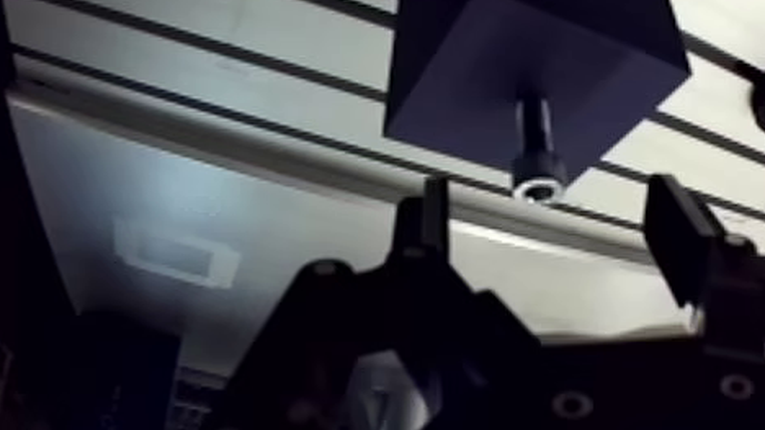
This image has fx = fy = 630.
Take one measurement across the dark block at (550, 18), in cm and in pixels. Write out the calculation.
True size ≈ 9.4 cm
Endpoints: (396, 29), (670, 11)
Apparent size = √((670 - 396)² + (29 - 11)²) = 275 px
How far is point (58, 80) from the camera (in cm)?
30.5
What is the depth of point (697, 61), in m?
0.28
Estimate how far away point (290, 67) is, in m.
0.30
